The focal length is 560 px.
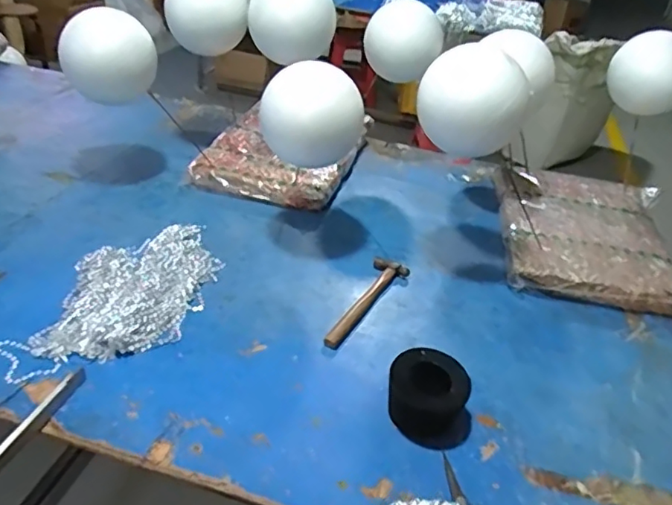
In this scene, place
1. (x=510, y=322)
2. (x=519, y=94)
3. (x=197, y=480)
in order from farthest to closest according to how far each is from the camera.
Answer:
(x=510, y=322)
(x=519, y=94)
(x=197, y=480)

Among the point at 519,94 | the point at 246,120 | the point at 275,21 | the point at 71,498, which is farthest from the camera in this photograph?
the point at 246,120

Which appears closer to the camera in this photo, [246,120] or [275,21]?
[275,21]

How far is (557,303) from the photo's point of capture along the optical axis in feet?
3.706

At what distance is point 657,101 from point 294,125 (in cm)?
106.2

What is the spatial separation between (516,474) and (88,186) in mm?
1137

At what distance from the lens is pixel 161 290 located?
1.018 metres

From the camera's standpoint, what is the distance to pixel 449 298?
1131mm

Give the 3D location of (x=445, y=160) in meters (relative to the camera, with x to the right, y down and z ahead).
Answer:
(0.334, -0.281, 1.704)

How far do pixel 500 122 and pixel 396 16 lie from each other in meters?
0.592

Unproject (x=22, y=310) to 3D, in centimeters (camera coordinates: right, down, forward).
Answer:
(-54.7, 10.2, 96.9)

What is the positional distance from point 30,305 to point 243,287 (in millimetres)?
378

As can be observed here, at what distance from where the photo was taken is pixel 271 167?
1416mm

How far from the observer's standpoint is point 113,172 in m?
1.460

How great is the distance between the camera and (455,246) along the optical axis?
4.297 feet

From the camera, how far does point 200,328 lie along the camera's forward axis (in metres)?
0.975

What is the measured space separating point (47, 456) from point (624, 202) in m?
1.589

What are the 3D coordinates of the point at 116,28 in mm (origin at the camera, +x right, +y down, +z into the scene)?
(-449, -458, 1130)

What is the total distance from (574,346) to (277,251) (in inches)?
24.32

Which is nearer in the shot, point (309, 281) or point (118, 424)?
point (118, 424)

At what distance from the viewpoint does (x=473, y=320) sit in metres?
1.070

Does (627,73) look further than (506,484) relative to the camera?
Yes

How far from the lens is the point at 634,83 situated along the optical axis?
146.5 cm
